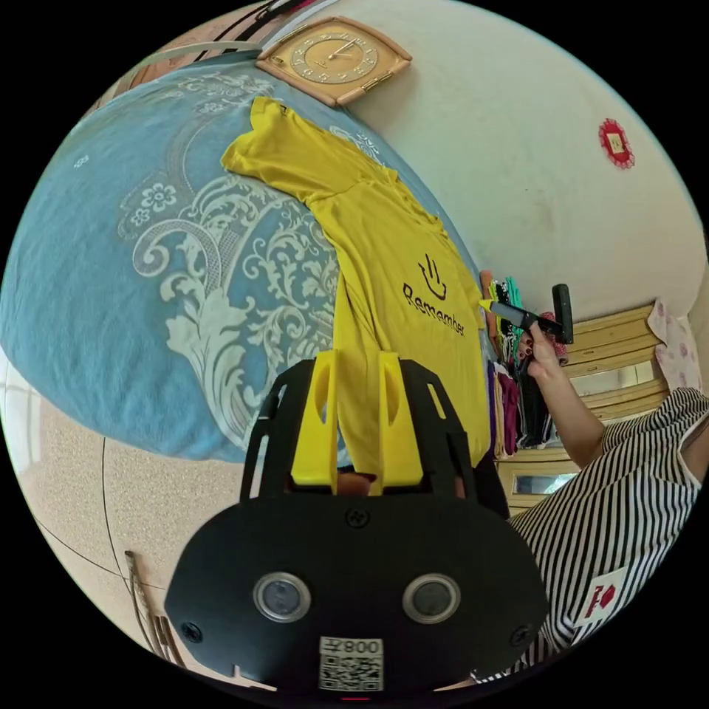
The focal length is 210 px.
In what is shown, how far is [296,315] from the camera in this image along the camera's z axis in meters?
0.256

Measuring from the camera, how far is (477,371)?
772 millimetres

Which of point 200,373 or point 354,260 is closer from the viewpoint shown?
point 200,373

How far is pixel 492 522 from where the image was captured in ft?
0.140

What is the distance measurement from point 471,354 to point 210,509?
126.7cm

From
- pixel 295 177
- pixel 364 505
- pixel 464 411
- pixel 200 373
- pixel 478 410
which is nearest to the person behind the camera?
pixel 364 505

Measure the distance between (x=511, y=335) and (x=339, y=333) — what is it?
1.212 m

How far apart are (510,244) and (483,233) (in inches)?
9.58

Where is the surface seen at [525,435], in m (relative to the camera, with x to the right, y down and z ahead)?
(1.142, 0.515, 1.090)

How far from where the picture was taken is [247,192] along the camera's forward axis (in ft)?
0.726

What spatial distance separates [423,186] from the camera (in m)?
0.843

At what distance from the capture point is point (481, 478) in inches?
26.48

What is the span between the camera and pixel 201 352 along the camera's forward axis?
0.166 m

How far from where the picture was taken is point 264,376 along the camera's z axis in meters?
0.209

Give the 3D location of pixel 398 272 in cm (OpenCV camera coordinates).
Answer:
(9.5, -20.8, 46.3)

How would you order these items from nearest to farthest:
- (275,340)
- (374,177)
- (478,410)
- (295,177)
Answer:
(275,340) → (295,177) → (374,177) → (478,410)

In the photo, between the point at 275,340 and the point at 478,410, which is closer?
the point at 275,340

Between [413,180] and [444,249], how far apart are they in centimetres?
40.3

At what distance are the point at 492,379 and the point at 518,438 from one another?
0.653 metres

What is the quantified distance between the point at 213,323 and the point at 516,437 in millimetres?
1659

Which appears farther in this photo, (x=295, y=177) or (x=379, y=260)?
(x=379, y=260)

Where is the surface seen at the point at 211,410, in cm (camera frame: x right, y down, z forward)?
(-13.8, 4.8, 16.3)

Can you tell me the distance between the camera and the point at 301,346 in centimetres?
25.3
